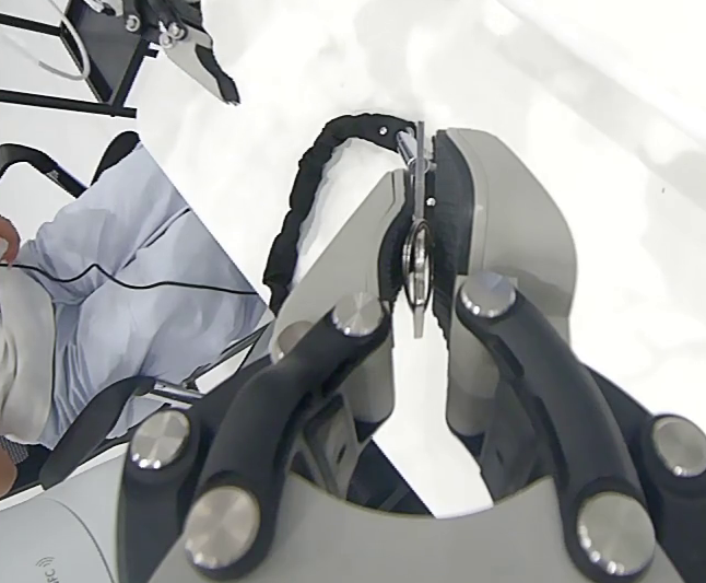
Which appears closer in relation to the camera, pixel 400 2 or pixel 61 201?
pixel 400 2

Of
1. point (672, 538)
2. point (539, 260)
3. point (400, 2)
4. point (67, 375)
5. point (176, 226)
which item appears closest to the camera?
point (672, 538)

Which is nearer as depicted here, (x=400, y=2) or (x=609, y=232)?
(x=609, y=232)

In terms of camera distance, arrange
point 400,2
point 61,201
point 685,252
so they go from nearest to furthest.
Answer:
point 685,252 < point 400,2 < point 61,201

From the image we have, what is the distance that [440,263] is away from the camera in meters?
0.10

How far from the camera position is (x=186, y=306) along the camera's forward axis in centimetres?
86.2

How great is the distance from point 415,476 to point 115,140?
891mm

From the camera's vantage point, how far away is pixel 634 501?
0.07 m

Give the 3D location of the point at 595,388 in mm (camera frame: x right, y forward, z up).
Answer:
(35, 76, -15)

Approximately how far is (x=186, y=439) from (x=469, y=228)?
54mm

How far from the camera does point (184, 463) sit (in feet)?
0.27

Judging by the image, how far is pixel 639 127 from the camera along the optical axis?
0.33m

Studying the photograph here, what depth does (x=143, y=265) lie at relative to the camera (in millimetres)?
894

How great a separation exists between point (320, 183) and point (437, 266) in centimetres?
44.0

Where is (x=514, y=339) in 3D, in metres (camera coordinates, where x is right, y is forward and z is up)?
(0.024, 0.081, -0.008)

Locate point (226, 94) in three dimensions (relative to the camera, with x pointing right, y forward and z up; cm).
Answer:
(-7.8, 30.8, 11.6)

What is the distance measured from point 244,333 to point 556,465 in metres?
0.86

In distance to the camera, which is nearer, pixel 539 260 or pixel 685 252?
pixel 539 260

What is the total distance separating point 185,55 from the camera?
300 millimetres

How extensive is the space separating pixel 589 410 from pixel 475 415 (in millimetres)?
26

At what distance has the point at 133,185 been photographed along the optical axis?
35.15 inches

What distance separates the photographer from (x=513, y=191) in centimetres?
9.2

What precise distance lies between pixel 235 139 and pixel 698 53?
19.22 inches
